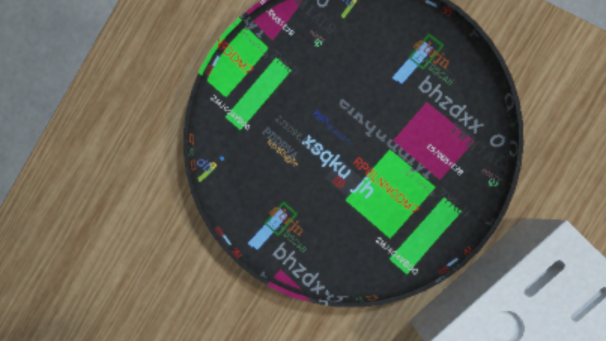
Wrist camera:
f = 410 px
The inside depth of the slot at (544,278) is 11 mm.
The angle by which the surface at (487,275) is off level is 90°.
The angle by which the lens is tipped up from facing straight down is 7°.
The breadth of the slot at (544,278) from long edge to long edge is 6 mm.
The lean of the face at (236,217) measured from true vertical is 71°.
